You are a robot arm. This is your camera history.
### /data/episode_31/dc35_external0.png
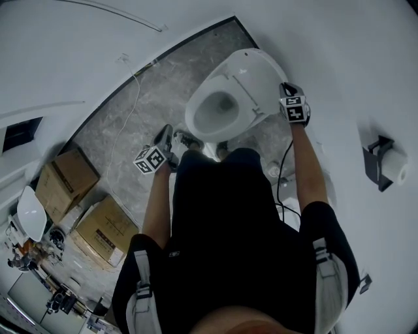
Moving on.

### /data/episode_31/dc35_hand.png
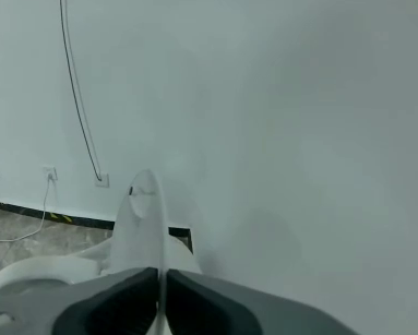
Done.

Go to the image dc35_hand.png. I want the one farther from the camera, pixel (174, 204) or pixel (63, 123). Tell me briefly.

Farther: pixel (174, 204)

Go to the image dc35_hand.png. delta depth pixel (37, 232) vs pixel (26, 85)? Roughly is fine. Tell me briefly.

Just about 21 cm.

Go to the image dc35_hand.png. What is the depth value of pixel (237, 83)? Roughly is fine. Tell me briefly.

About 70 cm.

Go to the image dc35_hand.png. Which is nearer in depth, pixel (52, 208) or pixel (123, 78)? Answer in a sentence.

Pixel (123, 78) is in front.

